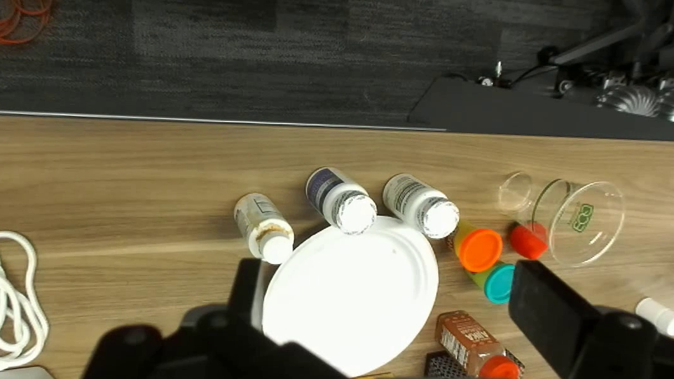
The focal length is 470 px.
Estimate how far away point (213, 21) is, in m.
1.432
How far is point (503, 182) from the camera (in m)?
0.564
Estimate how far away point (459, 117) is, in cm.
141.9
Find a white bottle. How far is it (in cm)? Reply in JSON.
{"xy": [339, 199], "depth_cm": 42.2}
